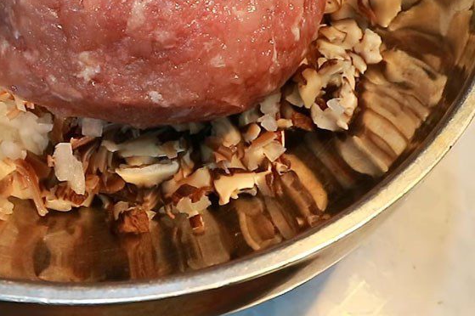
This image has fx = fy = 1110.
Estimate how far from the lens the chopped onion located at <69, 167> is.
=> 12.0 inches, roughly.
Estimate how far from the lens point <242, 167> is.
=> 12.1 inches, roughly.
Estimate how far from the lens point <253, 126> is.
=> 12.3 inches, roughly.
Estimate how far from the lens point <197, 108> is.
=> 11.5 inches, roughly.
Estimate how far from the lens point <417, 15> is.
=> 12.5 inches, roughly.
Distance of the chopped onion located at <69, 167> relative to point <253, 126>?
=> Somewhere around 2.1 inches.
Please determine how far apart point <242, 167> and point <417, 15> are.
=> They're about 2.7 inches apart.
